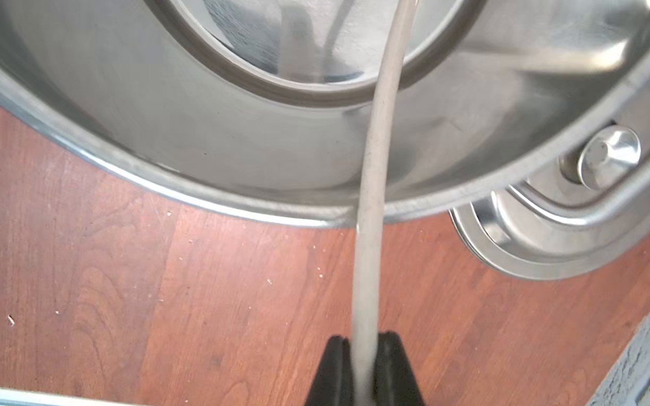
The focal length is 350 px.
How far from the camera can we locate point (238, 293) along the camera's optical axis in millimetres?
342

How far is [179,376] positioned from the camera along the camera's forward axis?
0.38 meters

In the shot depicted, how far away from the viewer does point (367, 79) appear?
0.26 m

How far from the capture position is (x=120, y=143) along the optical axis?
109 millimetres

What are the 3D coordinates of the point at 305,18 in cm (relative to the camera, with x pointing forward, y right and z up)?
(23.8, -1.3, 12.0)

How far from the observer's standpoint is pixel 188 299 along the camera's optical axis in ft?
1.12

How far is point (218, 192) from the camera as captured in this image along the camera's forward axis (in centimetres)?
11.4

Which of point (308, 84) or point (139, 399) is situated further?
point (139, 399)

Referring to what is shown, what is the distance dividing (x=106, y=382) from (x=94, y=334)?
52 millimetres

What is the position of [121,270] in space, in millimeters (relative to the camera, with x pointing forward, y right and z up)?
(326, -165, -49)

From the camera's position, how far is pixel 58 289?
12.99 inches

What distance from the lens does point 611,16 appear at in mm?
121

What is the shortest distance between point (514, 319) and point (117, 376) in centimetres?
39.6

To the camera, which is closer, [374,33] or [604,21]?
[604,21]

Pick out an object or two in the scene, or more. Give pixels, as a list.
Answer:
- steel stockpot (40,9)

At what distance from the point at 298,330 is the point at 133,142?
28.2 centimetres

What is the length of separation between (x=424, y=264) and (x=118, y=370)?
296 mm

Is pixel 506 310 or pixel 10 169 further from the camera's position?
pixel 506 310
